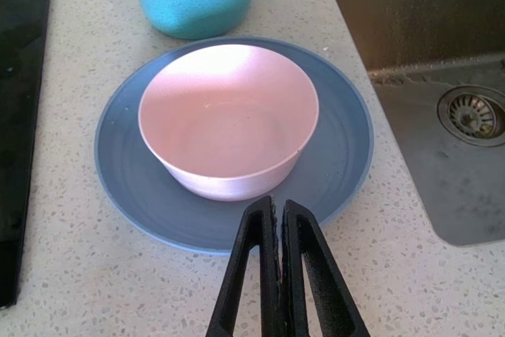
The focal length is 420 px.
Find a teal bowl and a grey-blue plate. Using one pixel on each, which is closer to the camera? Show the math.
Teal bowl: pixel (196, 12), depth ~ 35.0 cm
Grey-blue plate: pixel (336, 162), depth ~ 28.0 cm
Compare the depths: 28.0 < 35.0
Closer to the camera: grey-blue plate
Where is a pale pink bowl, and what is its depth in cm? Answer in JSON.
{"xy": [227, 119], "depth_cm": 29.9}
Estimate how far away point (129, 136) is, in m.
0.297
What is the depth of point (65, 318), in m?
0.258
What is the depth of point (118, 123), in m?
0.298
